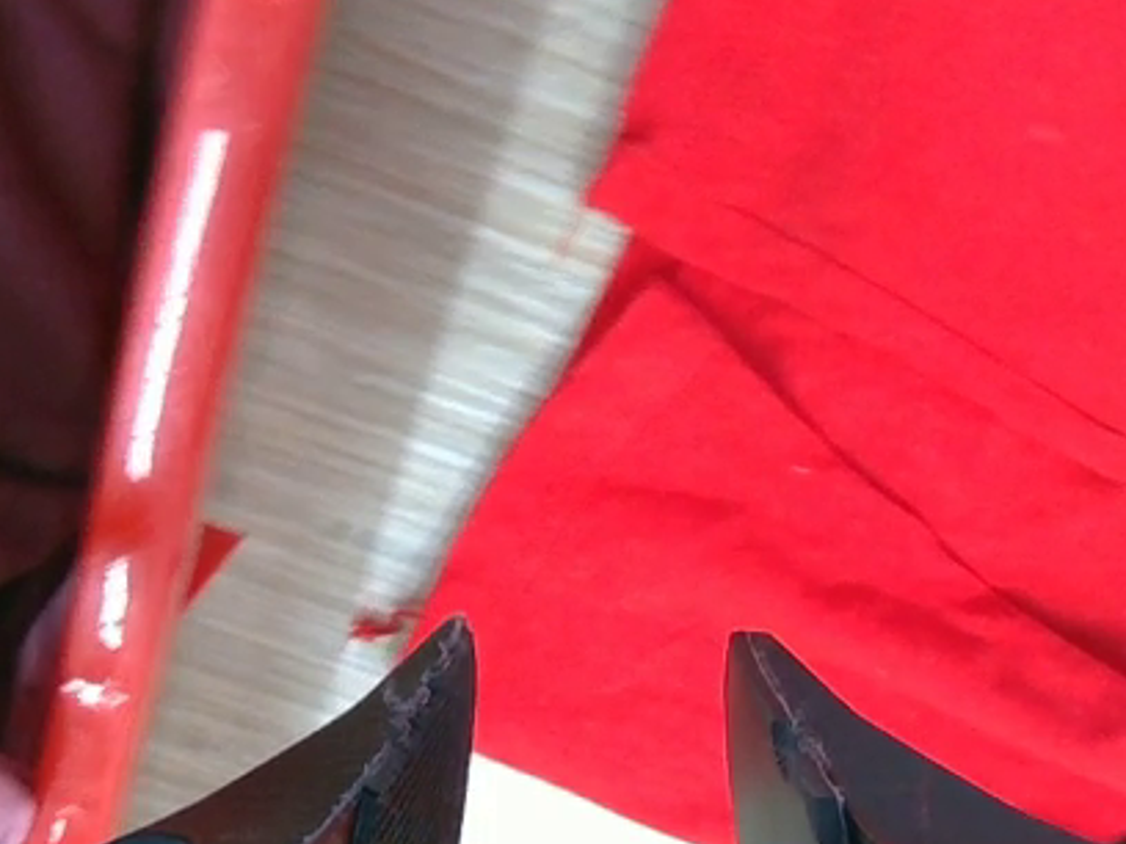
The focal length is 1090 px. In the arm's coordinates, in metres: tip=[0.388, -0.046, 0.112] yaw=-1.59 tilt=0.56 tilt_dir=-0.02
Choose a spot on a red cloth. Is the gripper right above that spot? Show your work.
Red cloth: at (1044, 365)
Going straight down, the gripper lands at: (612, 465)
Offset right in the picture ≈ 0.093 m
Offset up in the picture ≈ 0.023 m
Picture right, in the arm's axes = (cos(yaw), sin(yaw)) = (cos(-1.59), sin(-1.59)) = (-0.019, -1.000)
Picture up, in the arm's axes = (-sin(yaw), cos(yaw)) = (1.000, -0.019)
Move = offset right × picture right + offset up × picture up = 0.093 × (-0.019, -1.000) + 0.023 × (1.000, -0.019) = (0.021, -0.093) m
New position = tip + move = (0.388, -0.046) + (0.021, -0.093) = (0.409, -0.139) m
Distance to move = √(0.021² + (-0.093)²) = 0.095 m
Lined up (within 0.02 m)? 0.095 ≥ 0.02, so no
